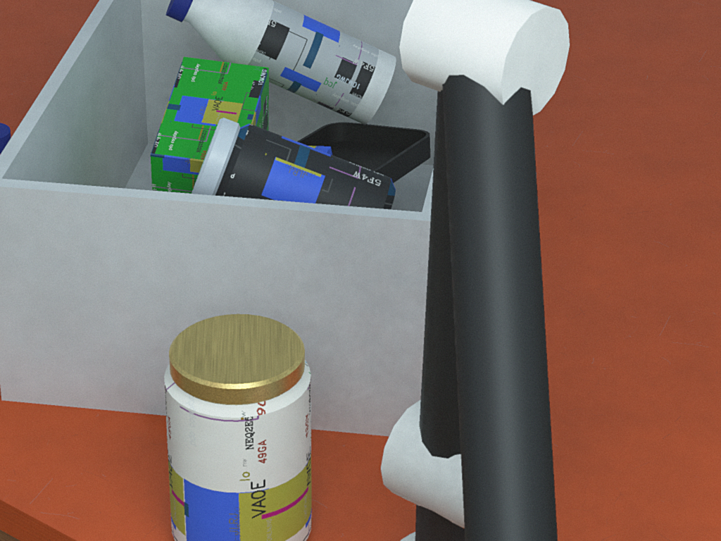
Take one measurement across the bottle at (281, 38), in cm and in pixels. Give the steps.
Physical size ≈ 4.9 cm
Edge pixels: (269, 67), (294, 10)
Size in the image = √((294 − 269)² + (67 − 10)²) = 62 px
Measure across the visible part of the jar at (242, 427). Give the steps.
Physical size ≈ 8.7 cm
Edge pixels: (167, 428), (311, 427)
Size in the image = √((311 − 167)² + (428 − 427)²) = 144 px
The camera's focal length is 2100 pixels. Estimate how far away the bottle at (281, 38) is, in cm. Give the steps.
Depth = focal length × physical size / size in the image = 2100 × 4.9 / 62 = 166.0 cm
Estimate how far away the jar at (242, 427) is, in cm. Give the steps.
Depth = focal length × physical size / size in the image = 2100 × 8.7 / 144 = 126.9 cm
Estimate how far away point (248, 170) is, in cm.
140.8
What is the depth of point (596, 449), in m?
1.42
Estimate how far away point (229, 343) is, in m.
1.27
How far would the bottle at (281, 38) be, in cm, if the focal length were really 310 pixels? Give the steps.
Depth = focal length × physical size / size in the image = 310 × 4.9 / 62 = 24.5 cm
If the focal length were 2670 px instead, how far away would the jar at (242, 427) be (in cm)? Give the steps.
Depth = focal length × physical size / size in the image = 2670 × 8.7 / 144 = 161.3 cm
